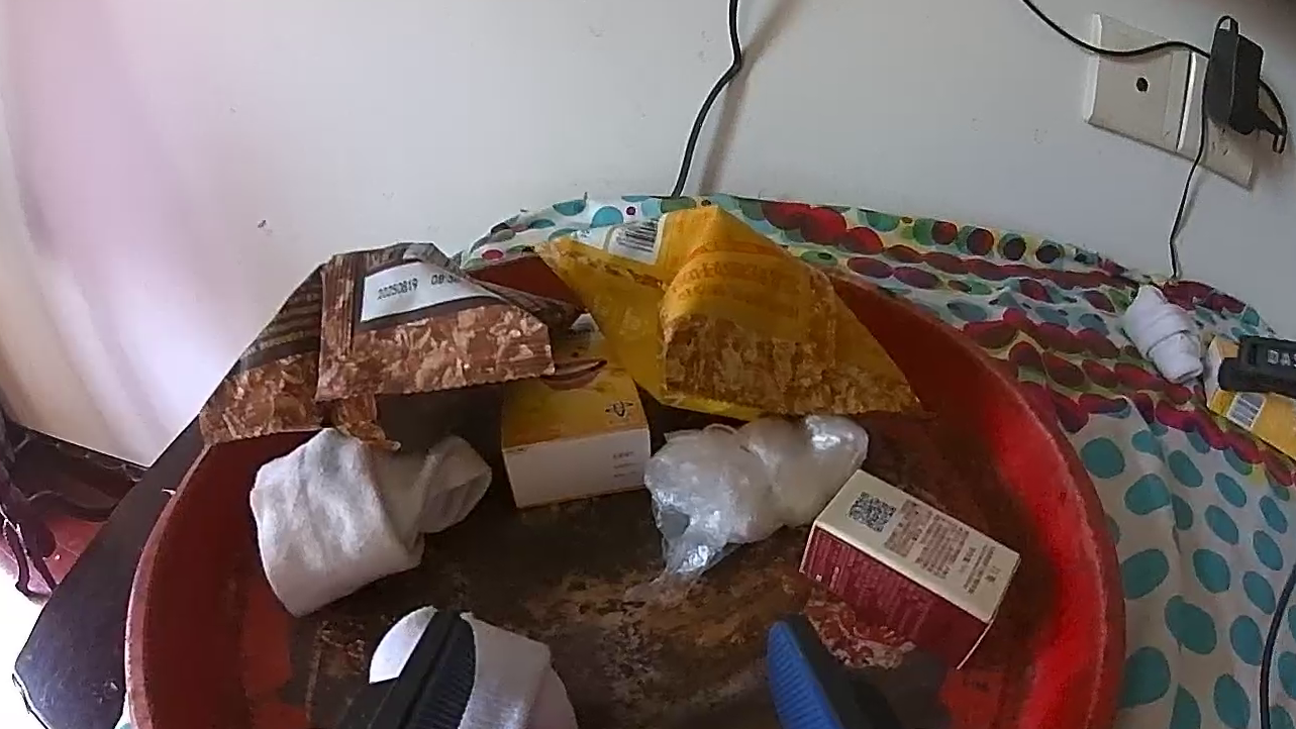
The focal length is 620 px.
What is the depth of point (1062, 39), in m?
0.263
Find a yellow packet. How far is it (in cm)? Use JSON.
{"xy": [716, 317], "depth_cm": 16.5}
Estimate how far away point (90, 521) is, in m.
1.018
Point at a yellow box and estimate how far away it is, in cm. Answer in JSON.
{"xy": [576, 436], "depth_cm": 20.9}
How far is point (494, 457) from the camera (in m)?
0.228
